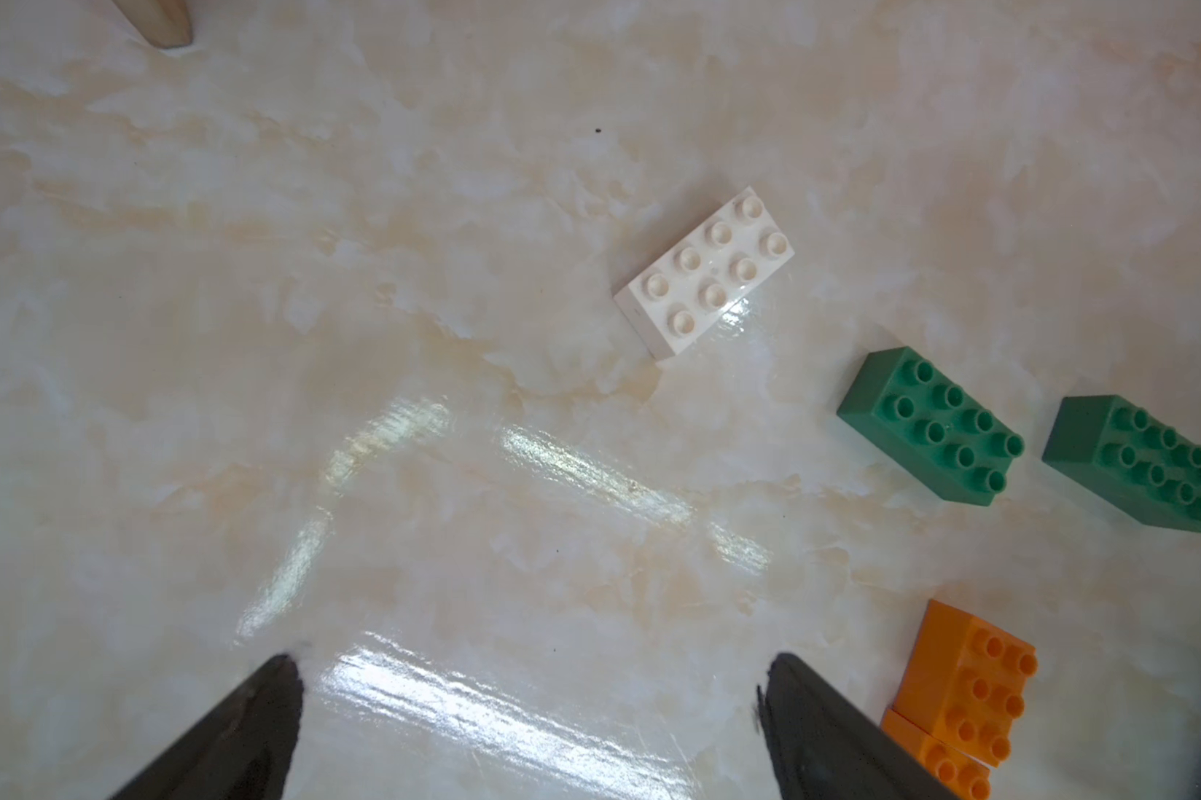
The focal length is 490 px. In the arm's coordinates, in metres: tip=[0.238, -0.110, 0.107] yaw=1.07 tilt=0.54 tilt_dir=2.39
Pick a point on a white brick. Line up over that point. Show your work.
White brick: pixel (704, 275)
Spot straight below the gripper: (502, 553)
Error right in the image: about 0.076 m
Error up in the image: about 0.099 m
Image right, in the arm's axes = (cos(yaw), sin(yaw)) = (cos(1.07), sin(1.07)) = (0.480, 0.877)
Image up, in the arm's axes = (-sin(yaw), cos(yaw)) = (-0.877, 0.480)
Move = error right * image right + error up * image up = 0.076 * (0.480, 0.877) + 0.099 * (-0.877, 0.480) = (-0.050, 0.114) m
Goal = tip + move = (0.238, -0.110) + (-0.050, 0.114) = (0.188, 0.004) m
Distance to move = sqrt((-0.050)^2 + 0.114^2) = 0.124 m
Lined up before the move (within 0.02 m)? 0.124 >= 0.02, so no
